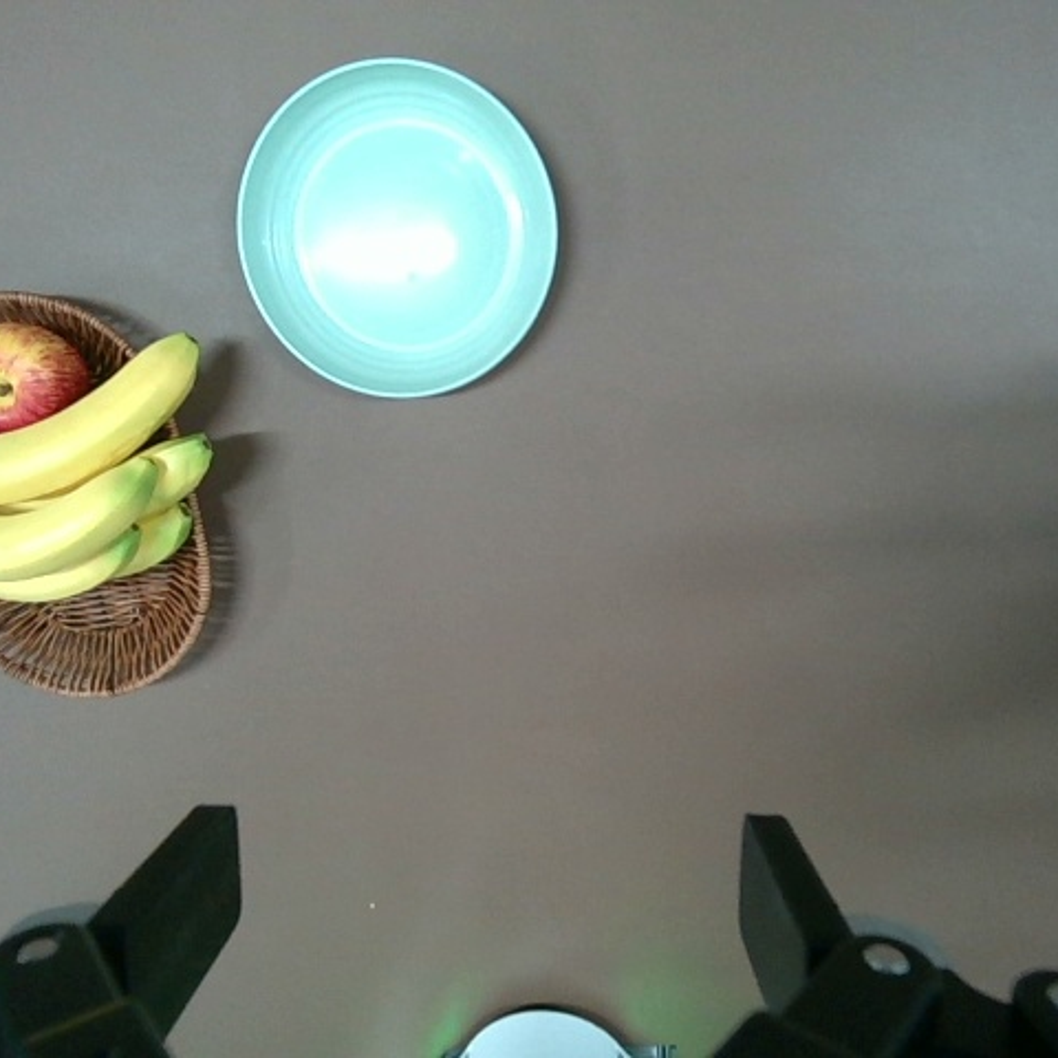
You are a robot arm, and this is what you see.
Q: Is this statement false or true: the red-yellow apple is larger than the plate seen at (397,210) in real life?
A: False
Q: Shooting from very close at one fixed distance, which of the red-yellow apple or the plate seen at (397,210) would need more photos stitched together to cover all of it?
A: The plate
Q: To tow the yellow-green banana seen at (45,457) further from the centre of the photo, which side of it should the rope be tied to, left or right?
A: Left
